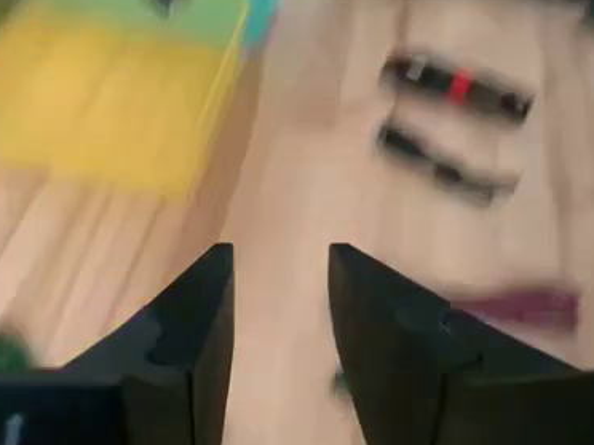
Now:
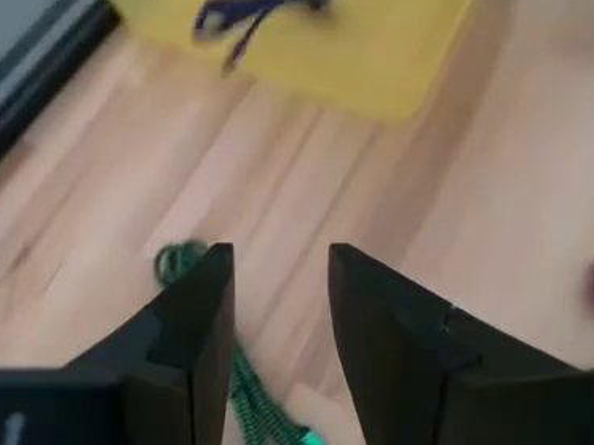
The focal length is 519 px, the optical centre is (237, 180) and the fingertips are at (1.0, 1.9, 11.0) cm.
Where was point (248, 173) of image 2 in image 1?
[50, 254]
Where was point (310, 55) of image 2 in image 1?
[93, 143]
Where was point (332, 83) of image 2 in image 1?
[119, 162]
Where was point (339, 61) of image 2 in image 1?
[117, 147]
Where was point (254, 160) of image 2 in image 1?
[55, 242]
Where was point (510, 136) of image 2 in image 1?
[264, 195]
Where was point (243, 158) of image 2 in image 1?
[46, 240]
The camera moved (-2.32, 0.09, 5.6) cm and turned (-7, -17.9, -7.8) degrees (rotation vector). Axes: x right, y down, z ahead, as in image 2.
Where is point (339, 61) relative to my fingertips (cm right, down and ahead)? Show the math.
In image 1: (117, 147)
Lens distortion: small
Without the rotation = (117, 147) rotated by (7, 17.9, 7.8) degrees = (290, 79)
Parallax in x = 290 − 339 = -49 px
Pixels from centre = 290 − 237 = 53 px
Depth = (focal length × move right − pixels from centre × move ahead) ÷ parallax = (519 × (-2.32) − 53 × 5.6) ÷ (-49) = (-1204.08 − 296.8) ÷ (-49) = -1500.88 ÷ (-49) = 30.6 cm
Right of the camera = (x − centre x) × depth ÷ focal length = (339 − 237) × 30.6 ÷ 519 = 6.0 cm
Down from the camera = (y − centre y) × depth ÷ focal length = (61 − 180) × 30.6 ÷ 519 = -7.0 cm
Offset = (right, down, depth) − fingertips = (6.0, -7.0, 30.6) − (1.0, 1.9, 11.0) = (5.0, -8.9, 19.6) cm
Between the fingers? no
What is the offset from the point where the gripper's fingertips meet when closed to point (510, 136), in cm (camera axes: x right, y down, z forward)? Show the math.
In image 1: (264, 195)
Lens distortion: small
Without the rotation = (264, 195) rotated by (7, 17.9, 7.8) degrees = (437, 145)
Parallax in x = 437 − 510 = -73 px
Pixels from centre = 437 − 237 = 200 px
Depth = (focal length × move right − pixels from centre × move ahead) ÷ parallax = (519 × (-2.32) − 200 × 5.6) ÷ (-73) = (-1204.08 − 1120) ÷ (-73) = -2324.08 ÷ (-73) = 31.8 cm
Right of the camera ≈ 16.9 cm
Down from the camera ≈ -2.7 cm
Offset = (right, down, depth) − fingertips = (16.9, -2.7, 31.8) − (1.0, 1.9, 11.0) = (15.9, -4.6, 20.8) cm
Between the fingers? no
